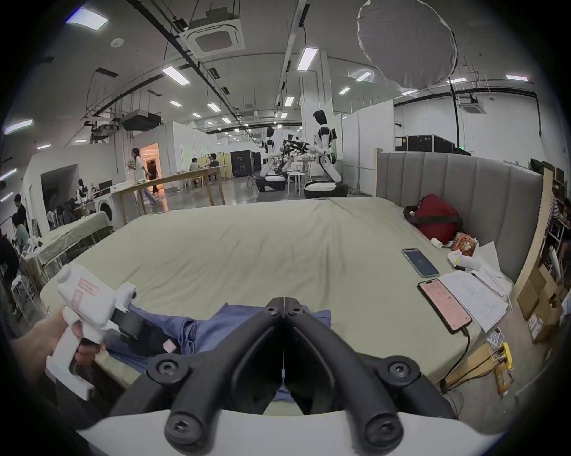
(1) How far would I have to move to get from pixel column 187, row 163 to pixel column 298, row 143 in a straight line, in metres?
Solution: approximately 6.39 metres
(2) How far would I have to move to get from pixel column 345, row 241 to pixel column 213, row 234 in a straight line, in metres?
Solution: approximately 0.53 metres
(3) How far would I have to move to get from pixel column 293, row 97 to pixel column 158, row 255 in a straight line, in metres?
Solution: approximately 7.44 metres
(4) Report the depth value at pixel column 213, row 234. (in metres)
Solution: approximately 0.68 metres
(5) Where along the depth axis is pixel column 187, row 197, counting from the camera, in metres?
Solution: approximately 4.69 metres
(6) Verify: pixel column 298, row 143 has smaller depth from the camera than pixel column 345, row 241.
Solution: no
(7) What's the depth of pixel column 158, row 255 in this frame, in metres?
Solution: approximately 0.52 metres
